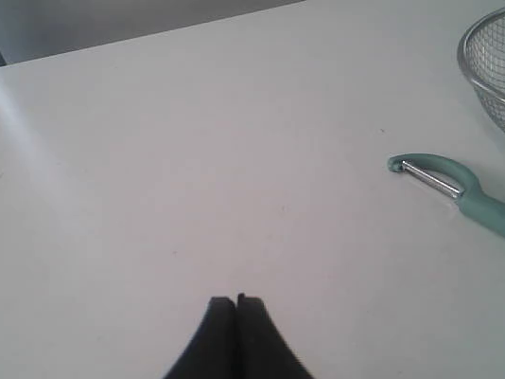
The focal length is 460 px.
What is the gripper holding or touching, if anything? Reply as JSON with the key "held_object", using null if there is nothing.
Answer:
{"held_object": null}
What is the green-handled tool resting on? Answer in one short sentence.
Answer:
It is resting on a white surface.
Give the straight-line distance between the peeler located at (467, 194) and the tool tip. Answer in a sentence.
Answer:
It measures 10.2 inches.
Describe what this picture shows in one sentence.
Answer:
A mostly empty white surface is seen from above, with a green-handled peeler and part of a wire mesh strainer at the right side and a dark pointed gripper part at the bottom.
